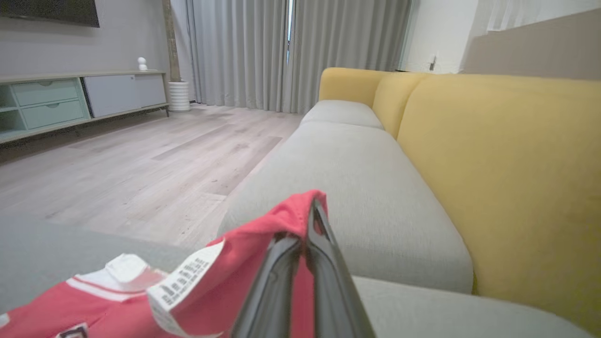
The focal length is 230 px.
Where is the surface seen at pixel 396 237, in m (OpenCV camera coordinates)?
(0.197, 0.103, 0.479)

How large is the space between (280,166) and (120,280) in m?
0.520

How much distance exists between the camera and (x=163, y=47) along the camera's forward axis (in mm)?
2817

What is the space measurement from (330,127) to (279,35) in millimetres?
2546

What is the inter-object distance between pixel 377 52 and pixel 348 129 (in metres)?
2.367

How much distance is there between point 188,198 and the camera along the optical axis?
1.184m

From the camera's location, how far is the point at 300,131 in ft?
3.894

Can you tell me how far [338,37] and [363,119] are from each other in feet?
6.571

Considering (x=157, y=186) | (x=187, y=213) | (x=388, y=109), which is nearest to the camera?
(x=187, y=213)

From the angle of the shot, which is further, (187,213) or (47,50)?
(47,50)

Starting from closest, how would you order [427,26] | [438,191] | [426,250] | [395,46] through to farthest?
[426,250]
[438,191]
[427,26]
[395,46]

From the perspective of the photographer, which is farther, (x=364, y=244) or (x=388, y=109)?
(x=388, y=109)

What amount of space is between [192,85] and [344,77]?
240.3 centimetres

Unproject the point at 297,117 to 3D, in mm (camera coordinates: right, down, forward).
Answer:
(-55, -965, 3158)

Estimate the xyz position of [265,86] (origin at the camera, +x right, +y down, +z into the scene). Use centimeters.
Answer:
(-53.1, -149.1, 336.7)

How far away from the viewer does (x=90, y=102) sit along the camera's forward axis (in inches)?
69.43

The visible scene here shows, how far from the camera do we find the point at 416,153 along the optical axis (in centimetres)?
100.4

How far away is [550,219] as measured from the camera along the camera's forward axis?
1.195ft

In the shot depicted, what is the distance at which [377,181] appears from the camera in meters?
0.674

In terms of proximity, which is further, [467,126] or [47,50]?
[47,50]

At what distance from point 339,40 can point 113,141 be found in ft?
9.113

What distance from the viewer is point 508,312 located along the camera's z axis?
0.327 metres

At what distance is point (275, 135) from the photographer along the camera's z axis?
7.647ft
